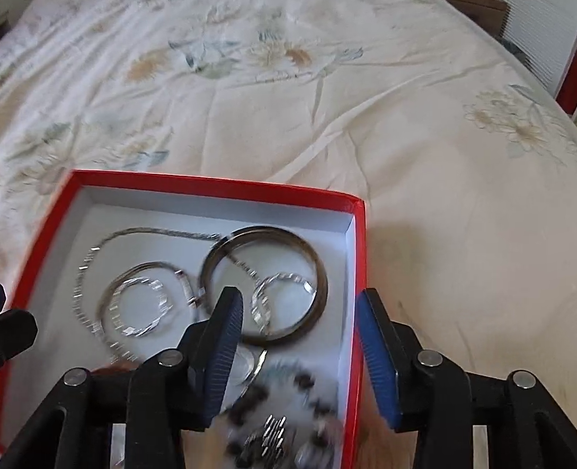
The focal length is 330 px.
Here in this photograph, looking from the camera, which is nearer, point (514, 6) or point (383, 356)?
point (383, 356)

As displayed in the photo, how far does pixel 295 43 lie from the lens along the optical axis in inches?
14.50

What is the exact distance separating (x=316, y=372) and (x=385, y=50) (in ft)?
1.22

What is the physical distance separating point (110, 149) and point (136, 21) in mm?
435

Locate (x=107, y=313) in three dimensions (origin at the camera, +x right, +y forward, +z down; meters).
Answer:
(-0.116, 0.183, 0.052)

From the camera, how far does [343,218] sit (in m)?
0.20

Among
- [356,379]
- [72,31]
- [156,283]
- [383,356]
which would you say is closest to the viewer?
[383,356]

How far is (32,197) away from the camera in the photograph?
0.794 feet

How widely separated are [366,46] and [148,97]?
0.899ft

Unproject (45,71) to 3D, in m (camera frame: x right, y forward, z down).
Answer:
(-0.432, 0.402, -0.275)

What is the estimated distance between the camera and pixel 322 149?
23.8 centimetres

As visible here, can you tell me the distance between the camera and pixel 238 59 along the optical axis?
0.35 meters

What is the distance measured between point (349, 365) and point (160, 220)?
0.506 feet

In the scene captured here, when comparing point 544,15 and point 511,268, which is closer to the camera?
point 511,268

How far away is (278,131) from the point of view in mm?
254

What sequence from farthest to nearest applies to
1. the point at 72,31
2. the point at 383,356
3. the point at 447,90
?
the point at 72,31 → the point at 447,90 → the point at 383,356

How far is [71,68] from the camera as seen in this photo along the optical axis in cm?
40.2

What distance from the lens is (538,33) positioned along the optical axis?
0.86m

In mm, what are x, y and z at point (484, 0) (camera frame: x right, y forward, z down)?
(868, 977, -1025)

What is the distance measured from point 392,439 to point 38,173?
14.57 inches

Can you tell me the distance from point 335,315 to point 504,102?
28.4cm

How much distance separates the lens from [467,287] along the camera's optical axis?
0.563 feet
